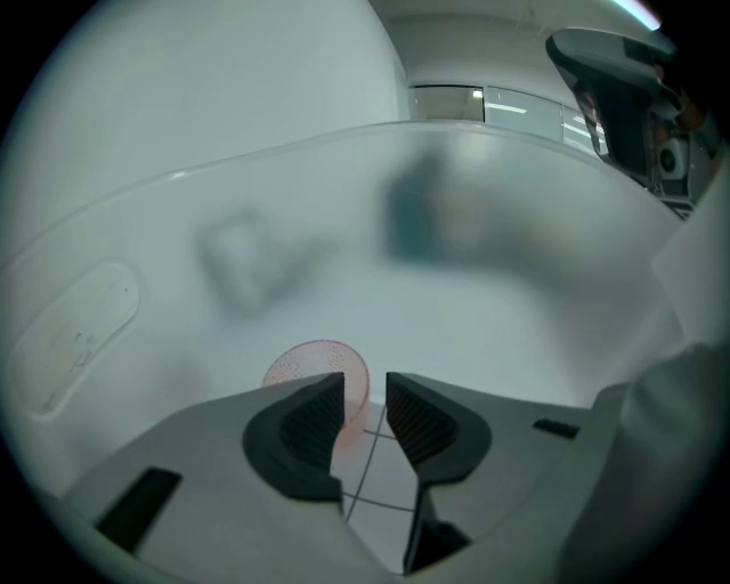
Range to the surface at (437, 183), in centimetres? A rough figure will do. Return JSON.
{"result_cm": 28}
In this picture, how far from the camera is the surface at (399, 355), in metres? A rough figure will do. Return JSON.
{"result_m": 0.31}
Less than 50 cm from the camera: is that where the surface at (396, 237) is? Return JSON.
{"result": true}
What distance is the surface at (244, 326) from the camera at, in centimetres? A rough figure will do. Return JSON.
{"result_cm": 32}
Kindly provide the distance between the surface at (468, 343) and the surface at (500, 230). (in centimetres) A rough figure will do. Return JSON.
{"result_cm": 22}
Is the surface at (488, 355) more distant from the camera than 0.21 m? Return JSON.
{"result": true}
